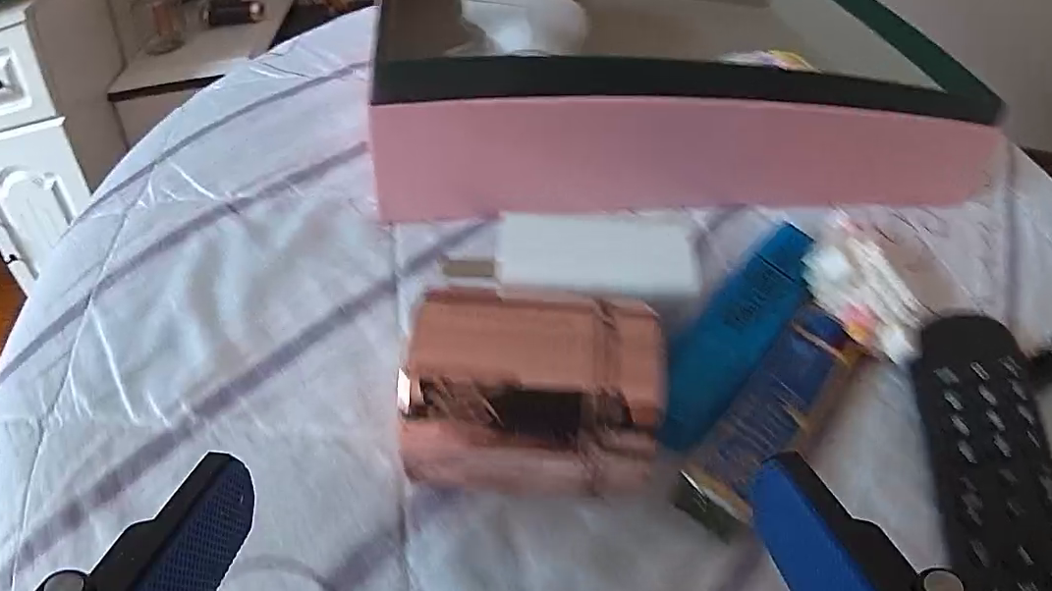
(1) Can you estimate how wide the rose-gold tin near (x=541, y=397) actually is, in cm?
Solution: around 5.2 centimetres
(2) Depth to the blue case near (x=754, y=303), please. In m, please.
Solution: around 0.167 metres
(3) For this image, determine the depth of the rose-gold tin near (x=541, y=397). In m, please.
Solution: around 0.115 metres
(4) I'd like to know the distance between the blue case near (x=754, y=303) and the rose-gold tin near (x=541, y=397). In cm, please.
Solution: around 8.6 centimetres
